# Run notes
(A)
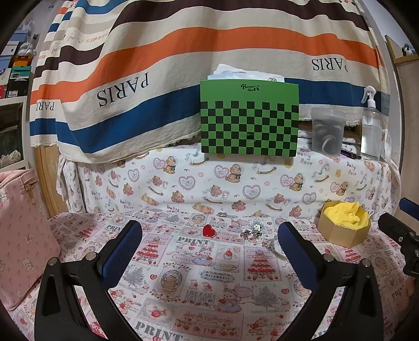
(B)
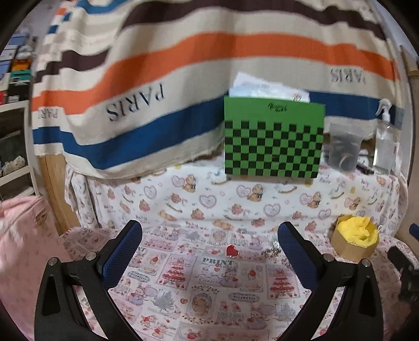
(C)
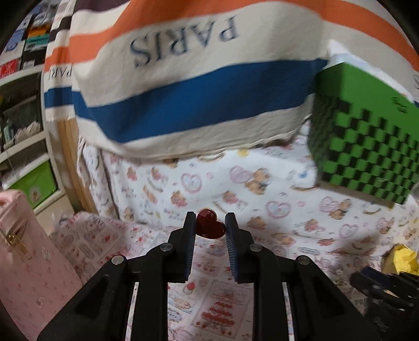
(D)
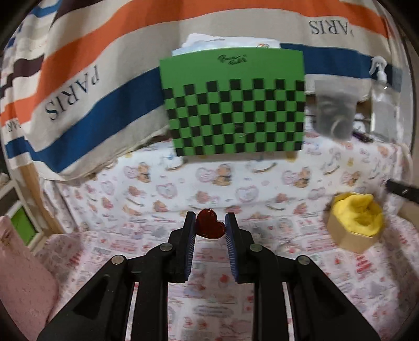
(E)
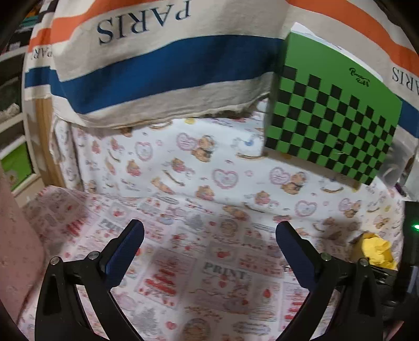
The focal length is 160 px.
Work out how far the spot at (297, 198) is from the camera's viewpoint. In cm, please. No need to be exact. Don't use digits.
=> Twenty centimetres
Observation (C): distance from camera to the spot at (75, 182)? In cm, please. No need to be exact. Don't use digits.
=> One hundred one centimetres
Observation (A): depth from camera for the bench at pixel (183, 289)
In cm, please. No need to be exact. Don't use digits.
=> Sixteen centimetres
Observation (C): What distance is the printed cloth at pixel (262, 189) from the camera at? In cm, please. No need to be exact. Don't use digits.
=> Twenty centimetres
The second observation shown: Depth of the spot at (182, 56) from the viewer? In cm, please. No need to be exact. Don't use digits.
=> Twenty-three centimetres
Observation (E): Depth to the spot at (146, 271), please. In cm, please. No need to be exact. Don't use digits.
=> Sixteen centimetres
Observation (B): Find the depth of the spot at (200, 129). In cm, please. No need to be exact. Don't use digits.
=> Thirty-one centimetres
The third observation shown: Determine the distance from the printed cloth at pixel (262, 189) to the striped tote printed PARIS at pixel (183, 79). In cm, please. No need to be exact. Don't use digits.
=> Seventeen centimetres
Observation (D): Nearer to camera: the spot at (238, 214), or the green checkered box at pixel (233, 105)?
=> The green checkered box at pixel (233, 105)
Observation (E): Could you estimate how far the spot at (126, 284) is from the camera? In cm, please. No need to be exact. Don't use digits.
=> Fourteen centimetres
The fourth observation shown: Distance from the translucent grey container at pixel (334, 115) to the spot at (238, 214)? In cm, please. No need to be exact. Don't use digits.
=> Twenty-five centimetres
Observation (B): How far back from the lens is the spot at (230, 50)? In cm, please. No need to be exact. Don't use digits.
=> Twenty-seven centimetres
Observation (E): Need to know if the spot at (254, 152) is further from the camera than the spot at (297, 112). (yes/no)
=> Yes
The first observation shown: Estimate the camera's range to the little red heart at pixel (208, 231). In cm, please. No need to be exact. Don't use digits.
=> Twenty-seven centimetres
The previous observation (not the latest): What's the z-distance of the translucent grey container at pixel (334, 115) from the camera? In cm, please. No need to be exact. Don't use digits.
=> Twenty centimetres
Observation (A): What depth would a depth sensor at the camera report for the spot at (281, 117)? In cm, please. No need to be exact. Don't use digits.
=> Twenty-four centimetres
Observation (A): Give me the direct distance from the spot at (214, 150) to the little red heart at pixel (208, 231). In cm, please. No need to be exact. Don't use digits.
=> Fourteen centimetres
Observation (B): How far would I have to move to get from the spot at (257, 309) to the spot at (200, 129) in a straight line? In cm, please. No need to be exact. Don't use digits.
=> Thirty-two centimetres
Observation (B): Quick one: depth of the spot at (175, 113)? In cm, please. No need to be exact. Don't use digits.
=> Twenty-seven centimetres
